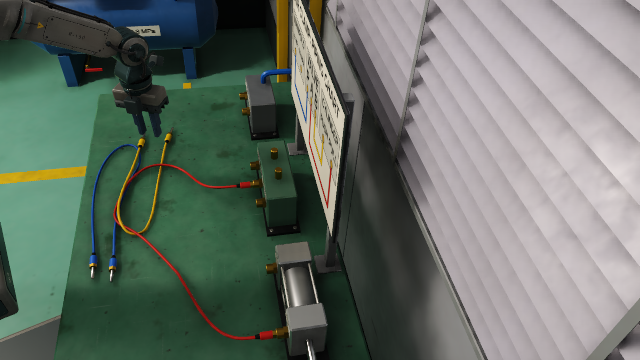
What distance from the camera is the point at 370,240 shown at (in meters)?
1.466

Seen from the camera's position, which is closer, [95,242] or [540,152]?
[540,152]

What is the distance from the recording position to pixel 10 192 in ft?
7.700

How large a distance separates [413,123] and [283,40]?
1799 mm

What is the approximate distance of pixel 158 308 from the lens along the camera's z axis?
107.0 cm

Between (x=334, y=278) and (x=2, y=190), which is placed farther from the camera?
(x=2, y=190)

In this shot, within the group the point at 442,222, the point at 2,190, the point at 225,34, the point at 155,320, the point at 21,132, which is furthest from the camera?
the point at 225,34

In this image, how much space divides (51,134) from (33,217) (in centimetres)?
57.3

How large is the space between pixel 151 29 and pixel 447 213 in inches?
94.62

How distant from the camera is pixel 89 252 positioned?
1161 mm

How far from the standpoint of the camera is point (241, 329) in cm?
104.6

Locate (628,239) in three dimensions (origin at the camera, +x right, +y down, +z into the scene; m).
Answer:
(0.260, 0.050, 0.436)

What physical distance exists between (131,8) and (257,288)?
2.130 meters

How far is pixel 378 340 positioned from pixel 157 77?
2209mm

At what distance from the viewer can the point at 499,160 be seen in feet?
2.051

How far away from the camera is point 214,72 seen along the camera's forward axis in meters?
3.130

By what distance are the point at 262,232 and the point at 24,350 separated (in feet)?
2.988

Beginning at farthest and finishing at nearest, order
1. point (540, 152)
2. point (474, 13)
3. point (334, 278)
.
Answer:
point (334, 278) > point (474, 13) > point (540, 152)

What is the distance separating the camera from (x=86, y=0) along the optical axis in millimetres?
2666

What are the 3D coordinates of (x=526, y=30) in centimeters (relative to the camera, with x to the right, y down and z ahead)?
(22.8, -16.5, 57.1)

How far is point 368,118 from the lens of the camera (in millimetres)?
1363

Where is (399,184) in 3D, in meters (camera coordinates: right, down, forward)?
(0.180, 0.010, 1.173)

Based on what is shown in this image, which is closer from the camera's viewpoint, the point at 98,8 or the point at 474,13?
the point at 474,13
